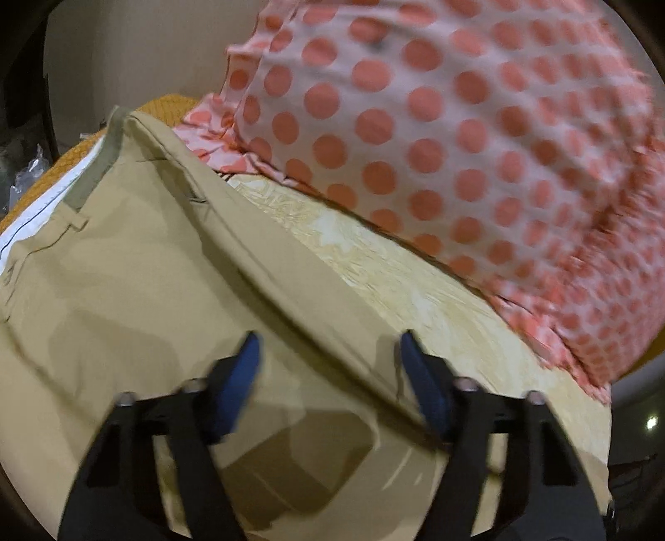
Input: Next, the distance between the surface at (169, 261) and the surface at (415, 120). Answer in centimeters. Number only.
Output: 19.1
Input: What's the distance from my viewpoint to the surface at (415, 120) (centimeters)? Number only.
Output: 15.5
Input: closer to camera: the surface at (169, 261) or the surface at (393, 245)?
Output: surface at (169, 261)
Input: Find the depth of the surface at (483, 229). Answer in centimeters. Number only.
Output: 19.3
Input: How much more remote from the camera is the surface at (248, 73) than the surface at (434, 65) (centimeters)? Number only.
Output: 6.3
